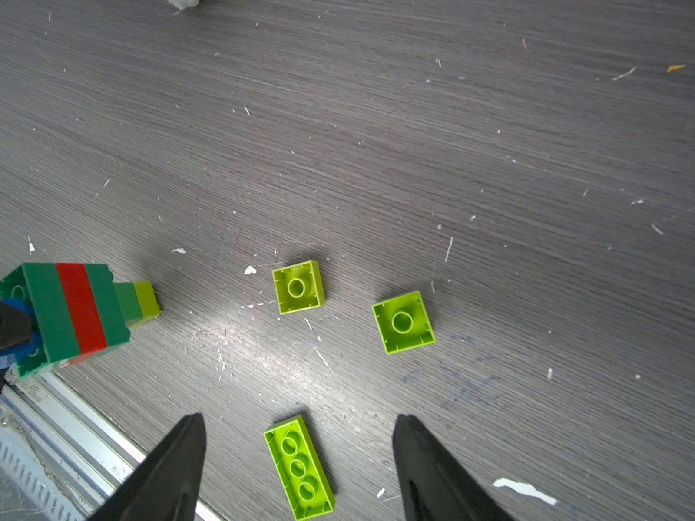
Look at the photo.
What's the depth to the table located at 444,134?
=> I'd say 21.8 centimeters.
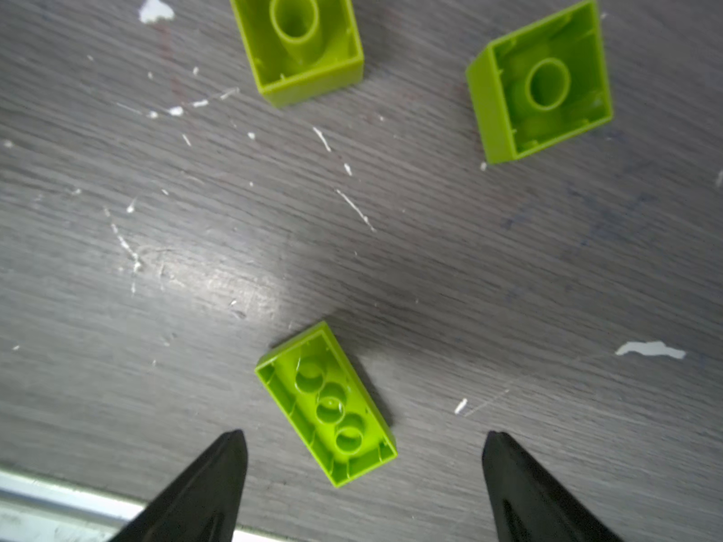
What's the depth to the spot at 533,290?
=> I'd say 12.7 centimeters.
